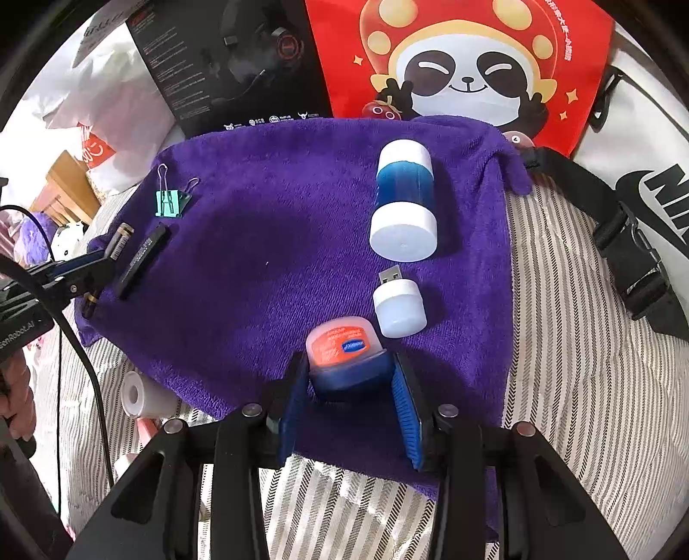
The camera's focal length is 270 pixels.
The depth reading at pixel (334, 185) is 18.4 centimetres.
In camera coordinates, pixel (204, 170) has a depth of 22.6 centimetres.
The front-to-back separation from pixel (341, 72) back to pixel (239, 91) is 3.8 centimetres.
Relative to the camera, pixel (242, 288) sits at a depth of 16.0 centimetres.
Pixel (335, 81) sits 16.9 centimetres from the camera.
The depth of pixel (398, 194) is 13.0 centimetres.
